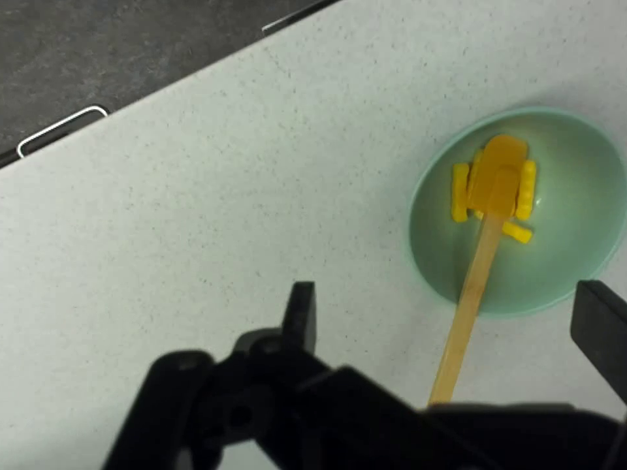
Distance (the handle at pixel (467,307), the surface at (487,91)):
17.7 cm
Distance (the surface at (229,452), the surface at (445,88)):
45.8 cm
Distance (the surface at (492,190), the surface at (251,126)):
20.3 cm
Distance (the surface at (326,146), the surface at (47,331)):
32.7 cm
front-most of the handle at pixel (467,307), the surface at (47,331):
the handle at pixel (467,307)
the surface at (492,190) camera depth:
37.2 cm
